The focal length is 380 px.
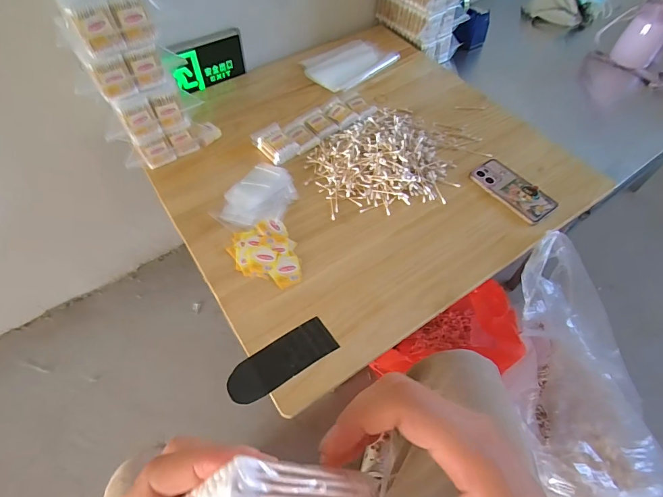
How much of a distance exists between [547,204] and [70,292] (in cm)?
130.8

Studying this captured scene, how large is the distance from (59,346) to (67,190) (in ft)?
1.48

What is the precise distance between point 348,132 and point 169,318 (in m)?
0.78

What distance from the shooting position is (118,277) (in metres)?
1.22

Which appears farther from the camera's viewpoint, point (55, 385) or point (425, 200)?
point (55, 385)

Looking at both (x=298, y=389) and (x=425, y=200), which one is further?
(x=425, y=200)

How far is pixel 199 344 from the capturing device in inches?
44.54

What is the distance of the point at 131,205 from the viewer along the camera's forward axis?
117.7 centimetres

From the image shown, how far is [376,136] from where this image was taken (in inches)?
29.85

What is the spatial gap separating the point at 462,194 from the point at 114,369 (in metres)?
1.05

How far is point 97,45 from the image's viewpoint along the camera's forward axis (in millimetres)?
596

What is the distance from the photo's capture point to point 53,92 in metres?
0.97

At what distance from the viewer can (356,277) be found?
2.117ft

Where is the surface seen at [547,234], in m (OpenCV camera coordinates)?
(0.381, -0.024, 0.675)

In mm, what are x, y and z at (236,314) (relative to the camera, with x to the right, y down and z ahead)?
(-153, 106, 614)

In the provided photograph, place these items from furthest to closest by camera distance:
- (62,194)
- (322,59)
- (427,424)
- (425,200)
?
(62,194) → (322,59) → (425,200) → (427,424)

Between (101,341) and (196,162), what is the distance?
684 mm

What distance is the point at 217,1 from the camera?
0.82 metres

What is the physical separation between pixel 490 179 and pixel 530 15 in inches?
33.39

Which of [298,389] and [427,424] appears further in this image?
[298,389]

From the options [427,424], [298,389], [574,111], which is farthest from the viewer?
[574,111]

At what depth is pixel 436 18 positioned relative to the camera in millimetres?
978

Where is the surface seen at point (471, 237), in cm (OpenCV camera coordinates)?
(25.8, -2.1, 70.2)
